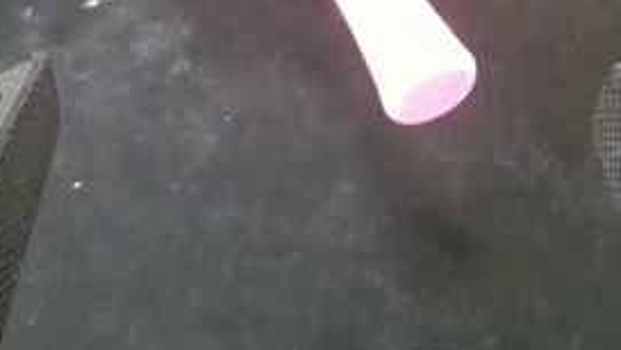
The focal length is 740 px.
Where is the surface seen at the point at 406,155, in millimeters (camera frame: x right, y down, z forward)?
(28, -6, 220)

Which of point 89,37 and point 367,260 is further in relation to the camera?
point 89,37

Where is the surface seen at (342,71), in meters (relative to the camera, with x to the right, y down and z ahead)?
(0.010, -0.032, 0.227)

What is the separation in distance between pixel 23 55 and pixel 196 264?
93 millimetres

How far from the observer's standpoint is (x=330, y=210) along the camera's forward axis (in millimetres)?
219

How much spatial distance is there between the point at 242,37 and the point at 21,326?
11.2cm

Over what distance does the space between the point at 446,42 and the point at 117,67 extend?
119 millimetres

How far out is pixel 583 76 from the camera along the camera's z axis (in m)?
0.22

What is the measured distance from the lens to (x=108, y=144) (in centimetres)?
23.1

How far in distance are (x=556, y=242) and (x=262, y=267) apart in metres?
0.08

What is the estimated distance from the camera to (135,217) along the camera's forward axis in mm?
225

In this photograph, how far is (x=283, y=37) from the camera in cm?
23.2

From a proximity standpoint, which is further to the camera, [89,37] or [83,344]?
[89,37]

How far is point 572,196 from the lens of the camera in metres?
0.21

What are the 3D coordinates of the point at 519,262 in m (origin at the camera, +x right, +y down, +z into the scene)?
(0.058, 0.024, 0.210)

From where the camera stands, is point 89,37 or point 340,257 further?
point 89,37

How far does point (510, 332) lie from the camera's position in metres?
0.21

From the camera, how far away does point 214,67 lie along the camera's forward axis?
23.2 centimetres

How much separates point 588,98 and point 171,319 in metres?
0.14

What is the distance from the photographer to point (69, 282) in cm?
22.3
